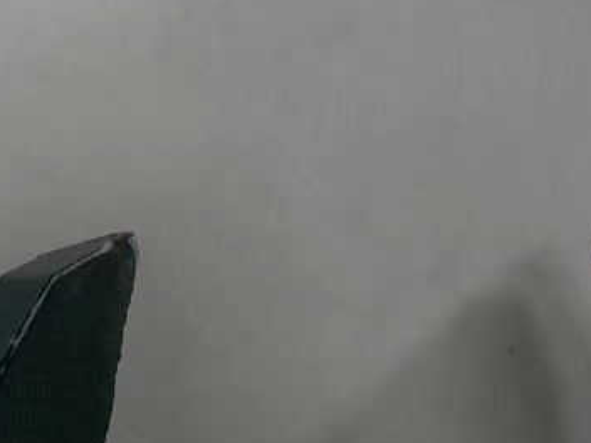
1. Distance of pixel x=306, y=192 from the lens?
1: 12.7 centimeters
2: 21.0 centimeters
1
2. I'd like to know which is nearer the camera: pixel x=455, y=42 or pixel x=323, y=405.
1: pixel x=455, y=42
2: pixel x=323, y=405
2
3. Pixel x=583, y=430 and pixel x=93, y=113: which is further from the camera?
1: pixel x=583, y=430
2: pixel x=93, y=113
2
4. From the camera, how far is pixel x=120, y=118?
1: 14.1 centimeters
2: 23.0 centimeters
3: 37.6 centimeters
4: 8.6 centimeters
1
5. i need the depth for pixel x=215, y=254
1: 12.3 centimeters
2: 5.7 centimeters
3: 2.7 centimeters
1
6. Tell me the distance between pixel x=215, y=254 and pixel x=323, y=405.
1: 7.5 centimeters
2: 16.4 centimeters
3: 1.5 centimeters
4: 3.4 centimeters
4
